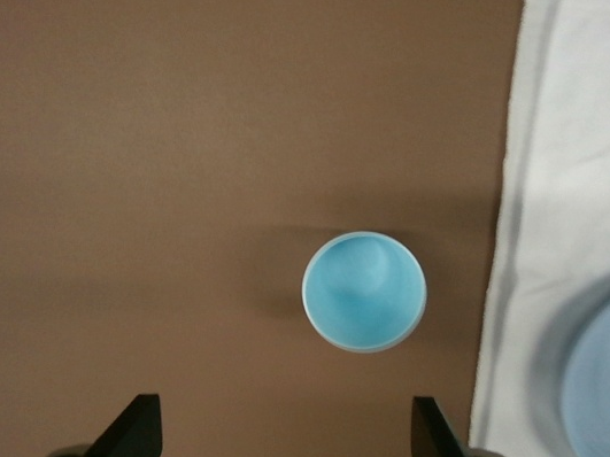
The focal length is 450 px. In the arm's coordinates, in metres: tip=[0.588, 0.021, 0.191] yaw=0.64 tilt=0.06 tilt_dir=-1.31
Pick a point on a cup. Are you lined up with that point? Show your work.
Cup: pixel (363, 292)
Spot straight below the gripper: (306, 296)
Error right in the picture: about 0.046 m
Error up in the picture: about 0.003 m
Picture right, in the arm's axes = (cos(yaw), sin(yaw)) = (cos(0.64), sin(0.64)) = (0.802, 0.597)
Picture up, in the arm's axes = (-sin(yaw), cos(yaw)) = (-0.597, 0.802)
Move = error right * picture right + error up * picture up = 0.046 * (0.802, 0.597) + 0.003 * (-0.597, 0.802) = (0.035, 0.030) m
New position = tip + move = (0.588, 0.021) + (0.035, 0.030) = (0.623, 0.051) m
Distance to move = sqrt(0.035^2 + 0.030^2) = 0.046 m
Lined up (within 0.02 m)? 0.046 >= 0.02, so no
